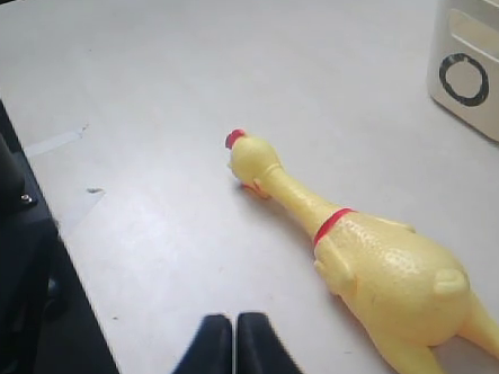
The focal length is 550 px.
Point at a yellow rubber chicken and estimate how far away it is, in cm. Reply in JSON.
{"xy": [404, 285], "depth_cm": 39.4}
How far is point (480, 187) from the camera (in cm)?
54.4
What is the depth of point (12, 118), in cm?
67.4
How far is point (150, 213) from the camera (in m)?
0.553
